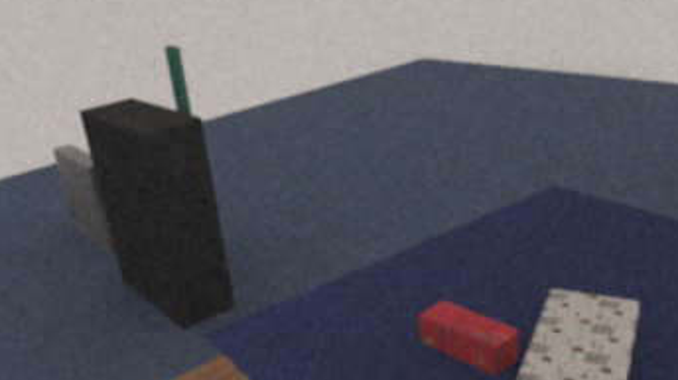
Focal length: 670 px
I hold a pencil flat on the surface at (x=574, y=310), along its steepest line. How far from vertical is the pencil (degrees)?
90
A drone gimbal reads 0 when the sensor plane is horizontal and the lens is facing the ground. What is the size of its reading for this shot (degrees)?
69
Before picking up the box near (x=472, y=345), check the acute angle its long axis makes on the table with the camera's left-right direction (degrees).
46
